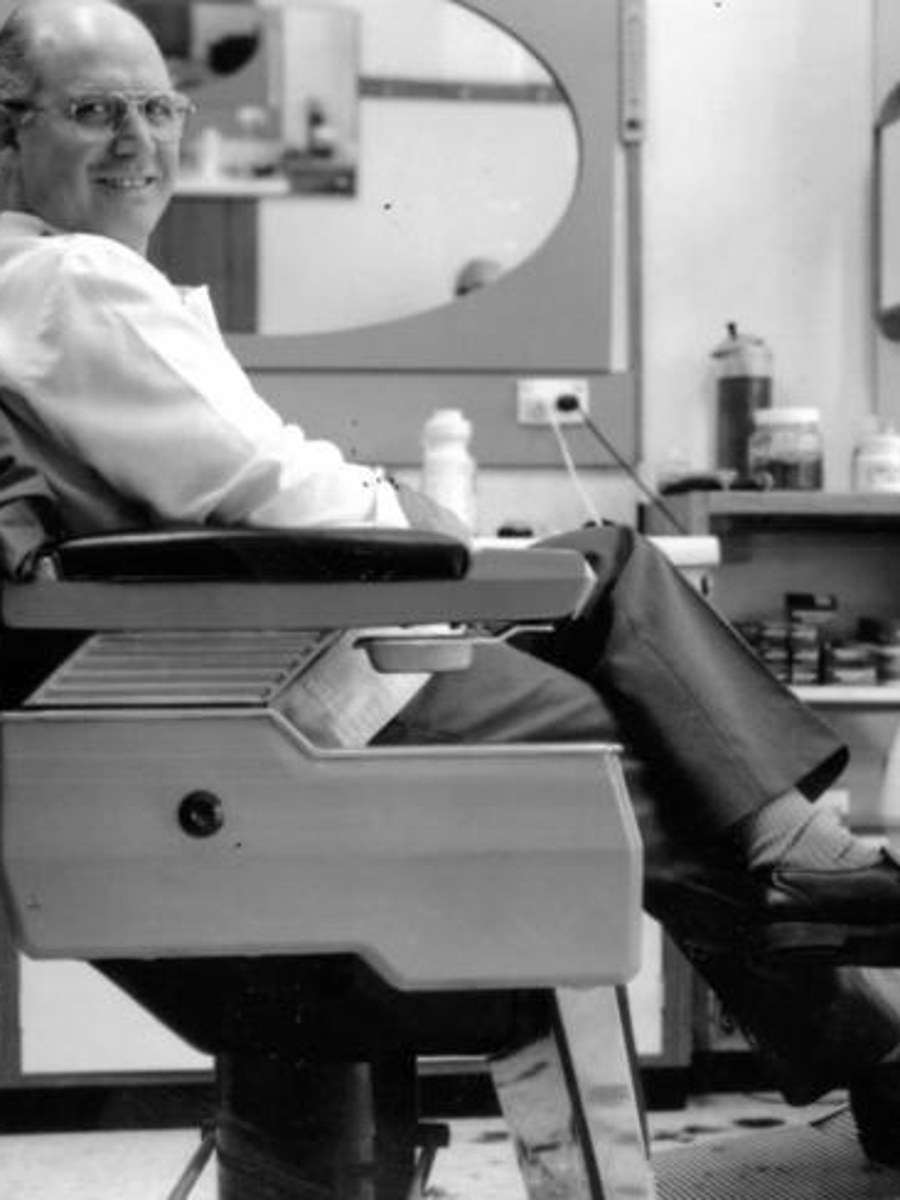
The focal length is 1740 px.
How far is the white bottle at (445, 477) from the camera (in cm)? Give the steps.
Endpoints: (460, 409), (460, 524)
Physical size ~ 22.5 cm
Size in the image = 524 - 409 = 115 px
Depth = focal length * physical size / size in the image = 1740 * 22.5 / 115 = 340.4 cm
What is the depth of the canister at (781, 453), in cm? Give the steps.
Endpoints: (785, 406), (785, 490)
Physical size ~ 16.8 cm
Size in the image = 490 - 406 = 84 px
Depth = focal length * physical size / size in the image = 1740 * 16.8 / 84 = 348.0 cm
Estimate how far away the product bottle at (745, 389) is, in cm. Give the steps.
Endpoints: (736, 322), (741, 476)
Physical size ~ 32.5 cm
Size in the image = sqrt((741 - 736)**2 + (476 - 322)**2) = 154 px
Depth = focal length * physical size / size in the image = 1740 * 32.5 / 154 = 367.2 cm
